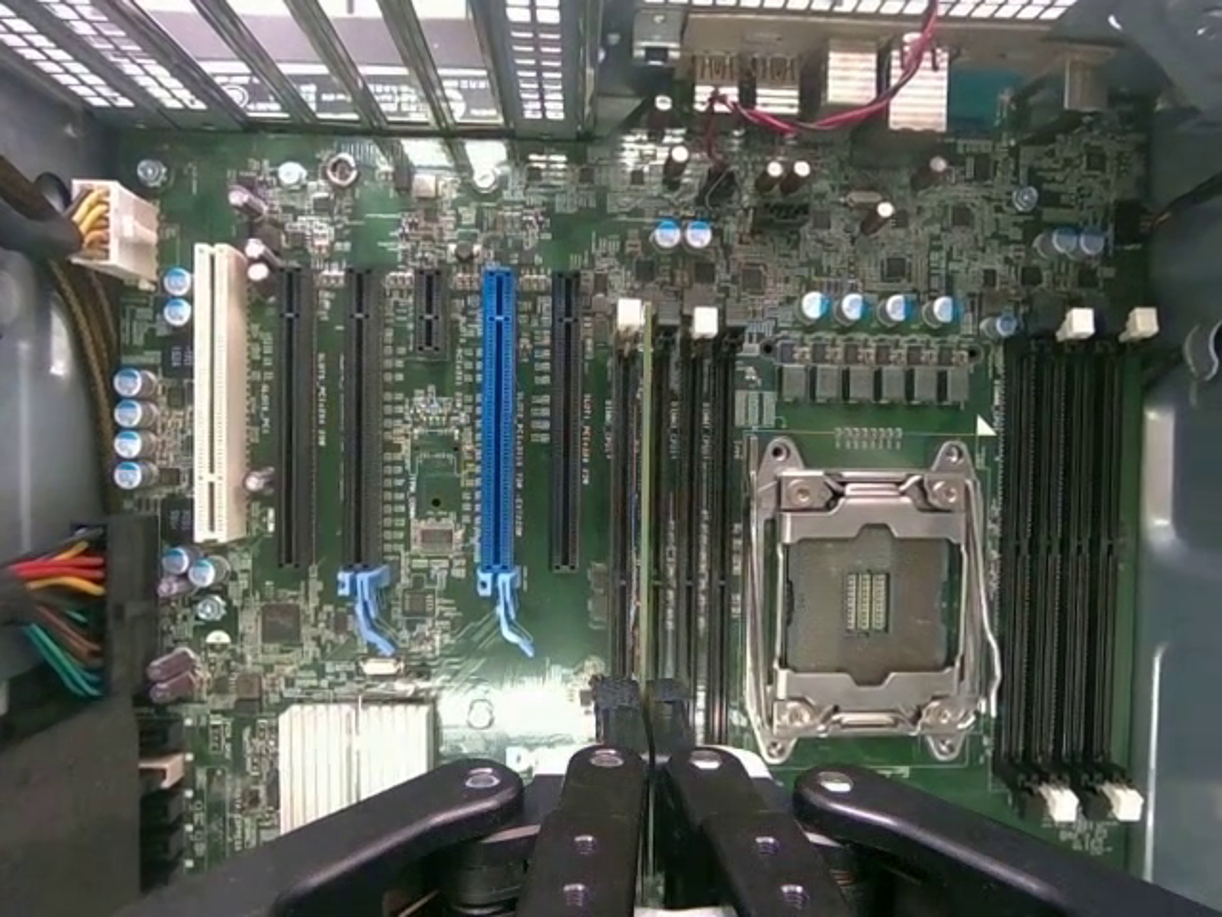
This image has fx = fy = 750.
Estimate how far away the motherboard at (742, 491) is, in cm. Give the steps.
Physical size ≈ 31.7 cm
Edges: (127, 497), (1135, 488)
Apparent size = sqrt((1135 - 127)^2 + (497 - 488)^2) = 1008 px
Depth = focal length * physical size / apparent size = 750 * 31.7 / 1008 = 23.6 cm
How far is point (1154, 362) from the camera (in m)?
0.238
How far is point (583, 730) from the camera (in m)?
0.236
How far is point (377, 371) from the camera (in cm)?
22.8
